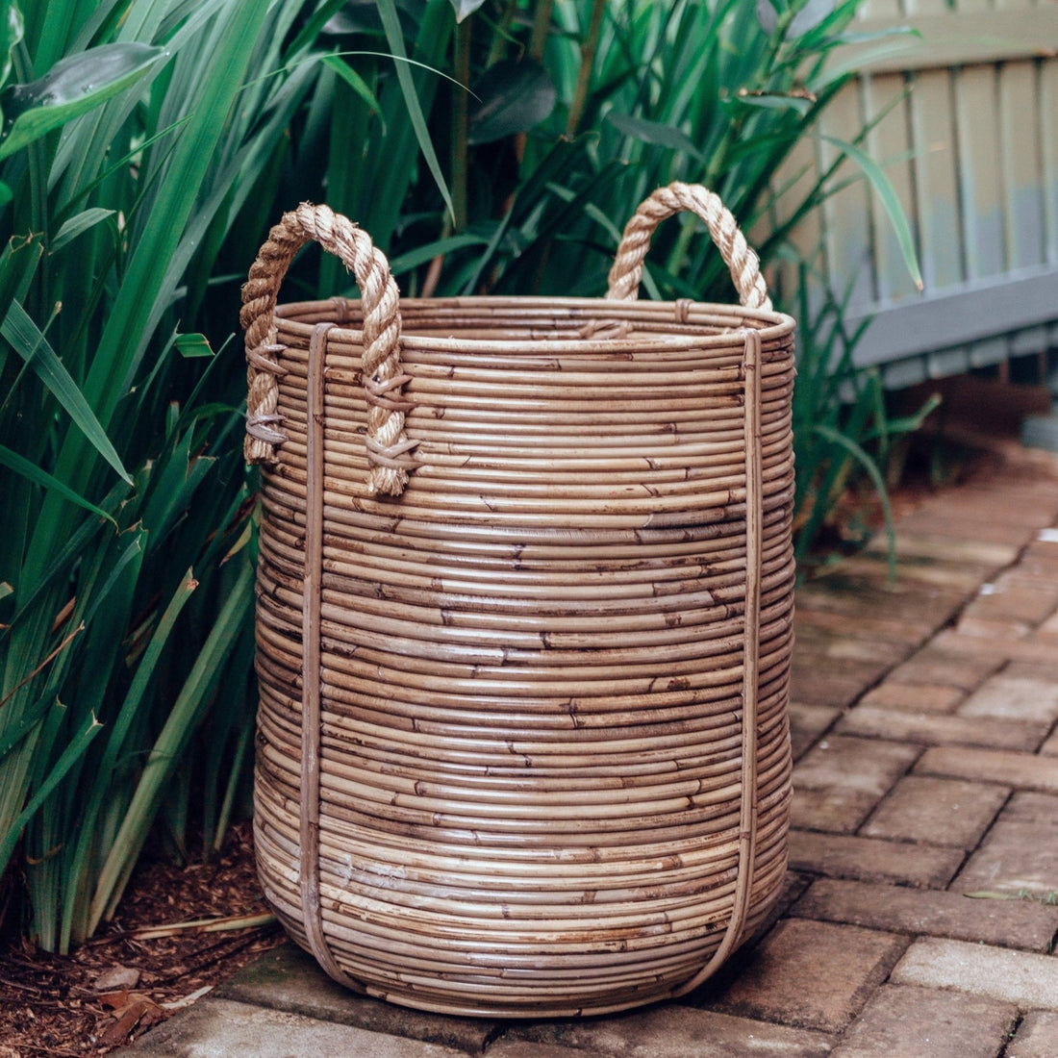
Work out whether the twisted rope handle @ (372, 329) or the brick paver @ (943, 729) is the more distant one.
The brick paver.
How far is the vertical rattan strip @ (311, 662) from where the picture was taken? (in m)
1.46 m.
In terms of distance to the camera, which is greater: the basket rim @ (546, 316) or the rattan basket @ (521, 628)?
The basket rim.
What depth does the camera see the long grass leaf @ (170, 748) at? (in m)
1.58 m.
Where along the depth axis is the spot at (306, 541), counting from the camera? (in m)
1.46 m.
I want to know how far the spot at (574, 440) is from the camera. (in m)
1.40 m.
So how far is the rattan basket @ (521, 628) from the vertical rattan strip @ (311, 662)? (in m)
0.15 m.
Please report the distance between the lens and the spot at (154, 764). (in m)
1.59 m.
